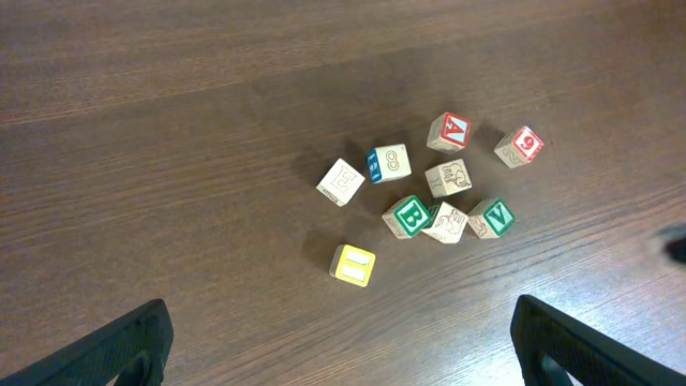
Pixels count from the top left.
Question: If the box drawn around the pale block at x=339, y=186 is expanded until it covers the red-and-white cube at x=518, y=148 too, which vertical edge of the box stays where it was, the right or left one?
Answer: left

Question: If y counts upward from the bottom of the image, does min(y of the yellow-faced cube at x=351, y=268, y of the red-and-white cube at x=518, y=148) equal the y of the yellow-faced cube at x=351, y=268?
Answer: yes

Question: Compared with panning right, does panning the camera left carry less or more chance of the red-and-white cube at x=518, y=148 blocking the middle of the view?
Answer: less

